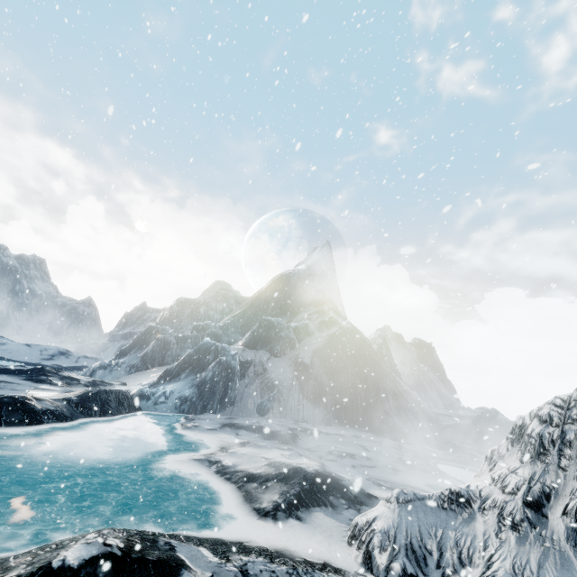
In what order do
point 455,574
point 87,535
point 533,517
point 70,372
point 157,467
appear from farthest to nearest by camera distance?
point 70,372, point 157,467, point 533,517, point 455,574, point 87,535

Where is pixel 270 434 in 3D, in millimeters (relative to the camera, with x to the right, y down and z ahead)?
(-1017, 8422, 16688)

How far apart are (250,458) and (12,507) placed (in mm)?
7146

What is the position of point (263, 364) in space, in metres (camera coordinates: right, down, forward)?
(-2.51, 7.71, 29.20)

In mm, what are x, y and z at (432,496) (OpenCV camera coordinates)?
(3727, 5385, 7477)

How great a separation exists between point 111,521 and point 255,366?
2241 centimetres

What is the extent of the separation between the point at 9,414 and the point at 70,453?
4037 mm

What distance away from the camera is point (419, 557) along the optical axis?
5.92m

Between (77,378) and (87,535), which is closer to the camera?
(87,535)

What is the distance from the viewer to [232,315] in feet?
167

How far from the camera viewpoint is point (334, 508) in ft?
27.0

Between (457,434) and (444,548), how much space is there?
103ft

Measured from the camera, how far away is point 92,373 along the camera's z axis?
3012 centimetres

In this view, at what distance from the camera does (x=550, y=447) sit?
734 centimetres

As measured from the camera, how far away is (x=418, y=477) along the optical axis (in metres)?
14.2

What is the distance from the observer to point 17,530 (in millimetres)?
5824

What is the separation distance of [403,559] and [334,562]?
140 cm

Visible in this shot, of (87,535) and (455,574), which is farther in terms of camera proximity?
(455,574)

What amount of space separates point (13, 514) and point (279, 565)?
597 cm

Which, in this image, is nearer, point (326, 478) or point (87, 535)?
point (87, 535)

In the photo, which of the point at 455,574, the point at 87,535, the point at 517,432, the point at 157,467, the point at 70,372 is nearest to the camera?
the point at 87,535

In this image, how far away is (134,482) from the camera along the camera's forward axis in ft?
28.9

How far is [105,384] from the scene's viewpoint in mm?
26016
